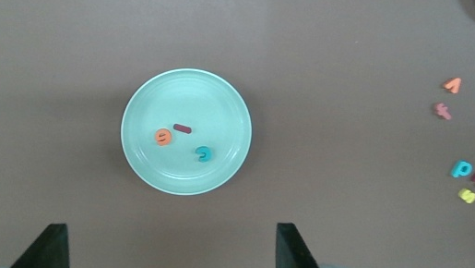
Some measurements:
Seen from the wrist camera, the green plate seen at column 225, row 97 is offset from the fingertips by 0.06 m right.
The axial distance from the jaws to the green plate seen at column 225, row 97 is 0.39 m.
